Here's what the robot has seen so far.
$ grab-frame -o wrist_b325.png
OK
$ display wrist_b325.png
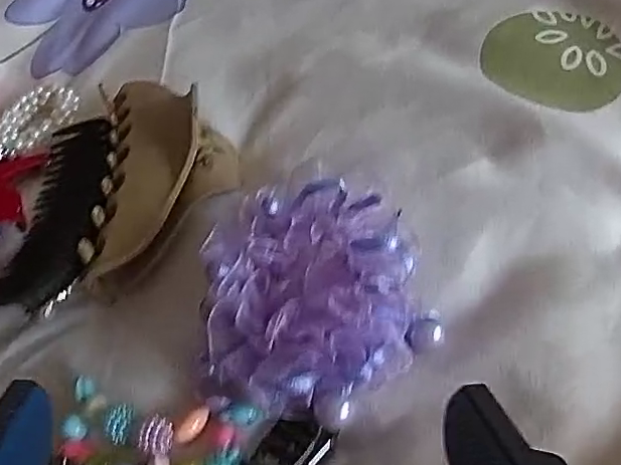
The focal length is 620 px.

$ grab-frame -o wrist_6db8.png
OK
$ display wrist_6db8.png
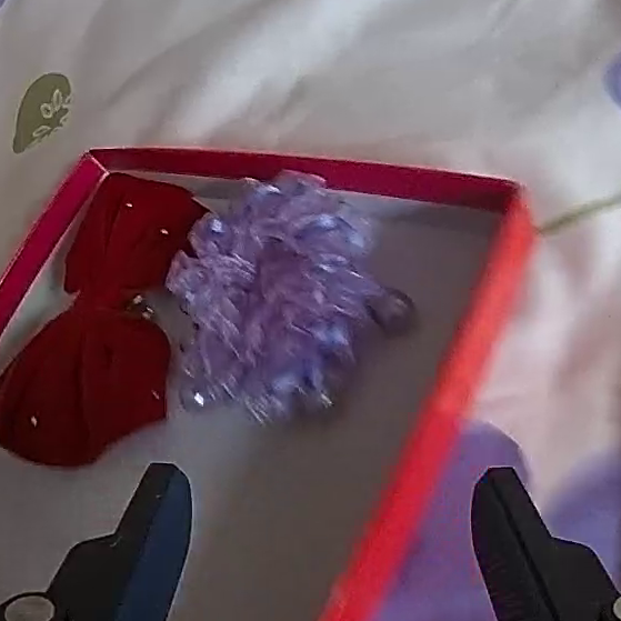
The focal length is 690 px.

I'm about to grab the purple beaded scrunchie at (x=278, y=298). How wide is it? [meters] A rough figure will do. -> 0.07 m
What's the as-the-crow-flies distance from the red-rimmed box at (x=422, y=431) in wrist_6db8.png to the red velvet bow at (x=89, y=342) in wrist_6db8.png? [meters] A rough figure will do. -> 0.14 m
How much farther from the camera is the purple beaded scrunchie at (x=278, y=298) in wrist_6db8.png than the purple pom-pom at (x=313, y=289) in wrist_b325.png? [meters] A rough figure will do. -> 0.03 m
